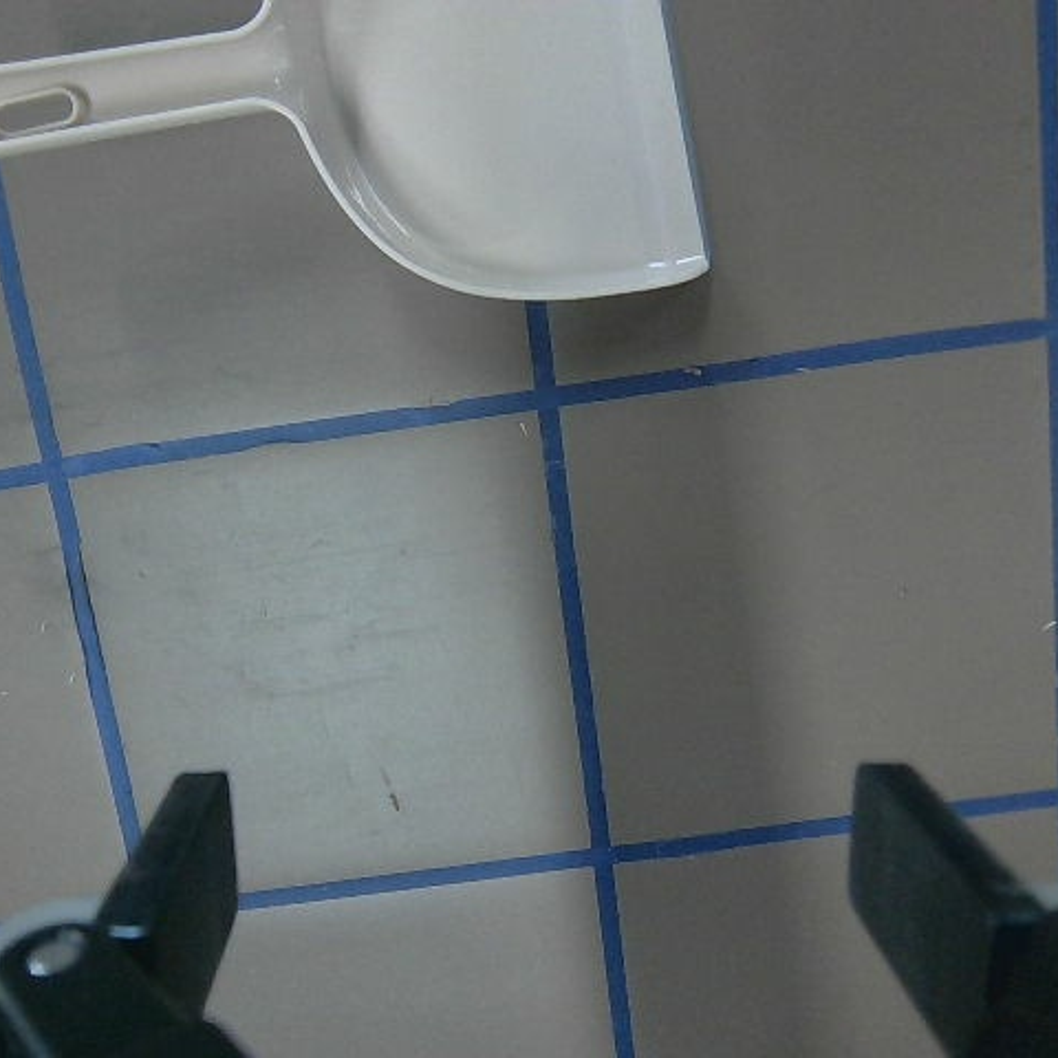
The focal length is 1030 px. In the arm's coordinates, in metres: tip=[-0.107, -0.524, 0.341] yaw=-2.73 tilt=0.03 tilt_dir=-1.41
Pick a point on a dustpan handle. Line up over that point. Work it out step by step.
Dustpan handle: at (16, 109)
Where the gripper would land: (503, 479)
Error right in the picture ≈ -0.182 m
Error up in the picture ≈ 0.154 m
Picture right, in the arm's axes = (cos(yaw), sin(yaw)) = (cos(-2.73), sin(-2.73)) = (-0.916, -0.400)
Picture up, in the arm's axes = (-sin(yaw), cos(yaw)) = (0.400, -0.916)
Move = error right * picture right + error up * picture up = -0.182 * (-0.916, -0.400) + 0.154 * (0.400, -0.916) = (0.228, -0.068) m
Goal = tip + move = (-0.107, -0.524) + (0.228, -0.068) = (0.121, -0.592) m
Length of the move = sqrt(0.228^2 + (-0.068)^2) = 0.238 m
Lined up before the move (within 0.02 m)? 0.238 >= 0.02, so no
